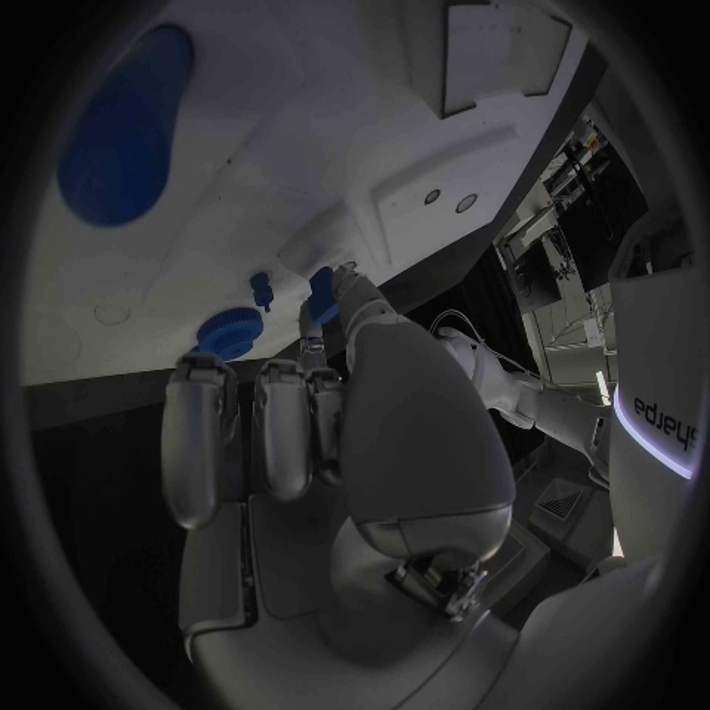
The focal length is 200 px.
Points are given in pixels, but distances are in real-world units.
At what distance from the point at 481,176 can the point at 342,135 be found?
0.390ft

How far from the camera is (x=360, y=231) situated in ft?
0.424

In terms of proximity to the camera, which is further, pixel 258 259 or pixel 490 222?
pixel 490 222

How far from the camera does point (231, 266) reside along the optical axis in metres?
0.103

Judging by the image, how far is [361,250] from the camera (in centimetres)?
15.1

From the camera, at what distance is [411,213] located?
131mm

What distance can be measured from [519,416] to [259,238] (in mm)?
582

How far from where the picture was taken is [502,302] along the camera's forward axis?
3.757 ft

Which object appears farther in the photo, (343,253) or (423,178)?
(343,253)

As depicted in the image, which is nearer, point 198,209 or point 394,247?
point 198,209

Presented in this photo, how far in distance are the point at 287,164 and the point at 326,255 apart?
0.066 meters

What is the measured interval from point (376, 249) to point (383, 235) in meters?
0.019

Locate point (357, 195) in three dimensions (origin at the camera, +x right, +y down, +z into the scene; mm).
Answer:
(4, -75, 103)

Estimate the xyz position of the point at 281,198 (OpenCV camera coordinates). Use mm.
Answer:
(-34, -61, 83)

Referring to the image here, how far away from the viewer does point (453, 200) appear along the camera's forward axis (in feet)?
0.425

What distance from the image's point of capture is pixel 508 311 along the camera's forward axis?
3.694 feet

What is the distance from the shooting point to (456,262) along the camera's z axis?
34.1 centimetres
